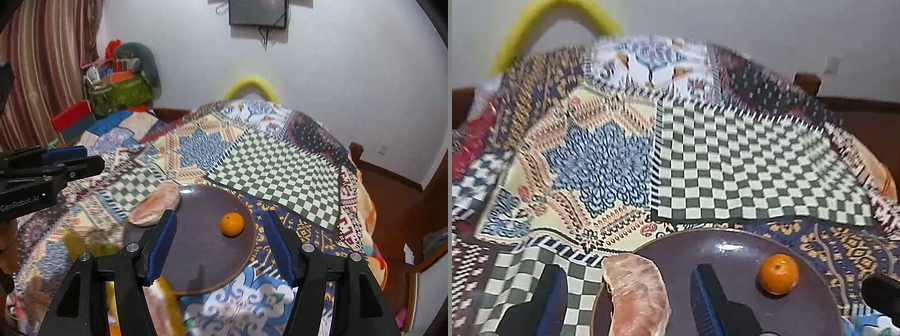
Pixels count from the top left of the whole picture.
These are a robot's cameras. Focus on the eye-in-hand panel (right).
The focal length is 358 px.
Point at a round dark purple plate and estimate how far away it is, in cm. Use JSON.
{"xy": [804, 325], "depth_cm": 24.5}
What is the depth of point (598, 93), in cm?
45.1
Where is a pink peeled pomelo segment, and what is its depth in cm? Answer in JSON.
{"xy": [635, 320], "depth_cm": 23.8}
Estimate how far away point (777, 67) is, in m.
1.47
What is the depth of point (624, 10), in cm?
123.0
